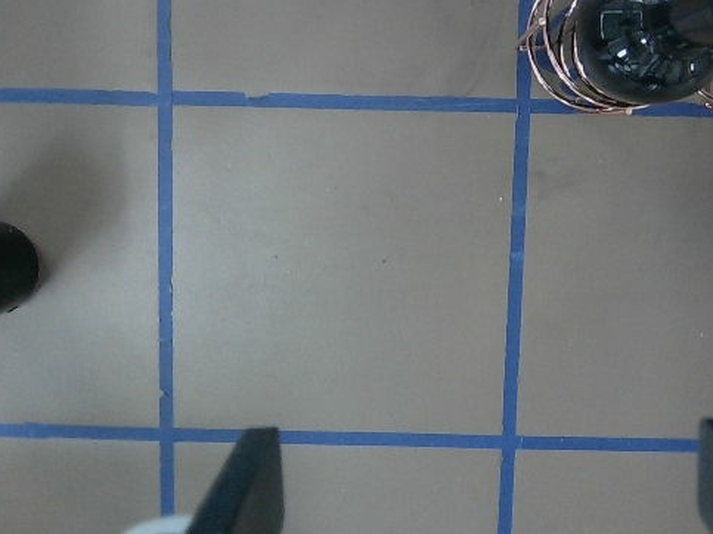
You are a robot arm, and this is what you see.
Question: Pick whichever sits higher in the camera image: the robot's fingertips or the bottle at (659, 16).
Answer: the bottle at (659, 16)

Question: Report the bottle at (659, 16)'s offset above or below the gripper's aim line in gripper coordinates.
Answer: 11.6cm up

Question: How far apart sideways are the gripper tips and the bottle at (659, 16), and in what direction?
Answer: 7.8cm to the right

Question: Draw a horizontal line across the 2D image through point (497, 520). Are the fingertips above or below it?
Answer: above

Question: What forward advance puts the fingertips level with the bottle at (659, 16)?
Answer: 12.5cm

